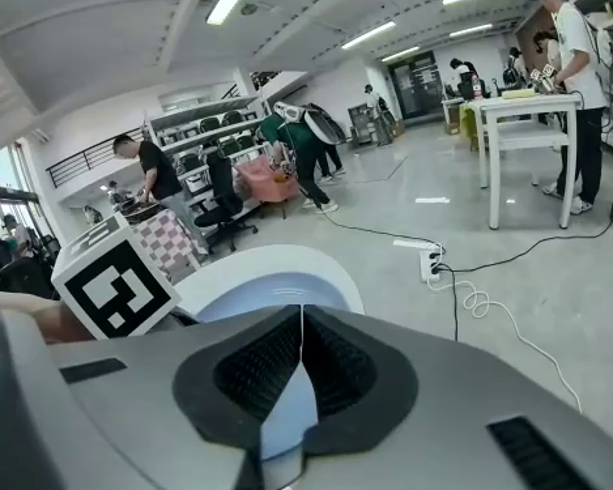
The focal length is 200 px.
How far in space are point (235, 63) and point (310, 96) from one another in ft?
8.38

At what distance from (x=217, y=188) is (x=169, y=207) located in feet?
2.29

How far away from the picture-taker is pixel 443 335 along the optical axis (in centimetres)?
73.6

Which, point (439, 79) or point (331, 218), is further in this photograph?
point (439, 79)

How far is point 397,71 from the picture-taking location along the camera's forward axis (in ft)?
13.04

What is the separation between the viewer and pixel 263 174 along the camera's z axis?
2.59m

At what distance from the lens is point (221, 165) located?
217.7 centimetres

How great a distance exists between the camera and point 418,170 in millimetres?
2284

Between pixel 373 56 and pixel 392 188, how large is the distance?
481.2 centimetres

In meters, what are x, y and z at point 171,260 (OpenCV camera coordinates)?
(-1.180, 0.174, 1.571)

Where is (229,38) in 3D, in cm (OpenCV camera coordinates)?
(-124.6, -319.9, 197.8)

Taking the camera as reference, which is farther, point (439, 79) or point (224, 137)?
point (439, 79)

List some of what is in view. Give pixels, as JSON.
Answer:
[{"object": "blue plate", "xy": [235, 297]}]

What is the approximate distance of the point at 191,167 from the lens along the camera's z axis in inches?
90.77

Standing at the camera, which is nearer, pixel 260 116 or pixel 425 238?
pixel 425 238

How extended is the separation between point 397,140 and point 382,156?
1469 mm

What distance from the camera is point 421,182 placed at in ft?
6.51

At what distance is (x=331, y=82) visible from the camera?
4.19 meters
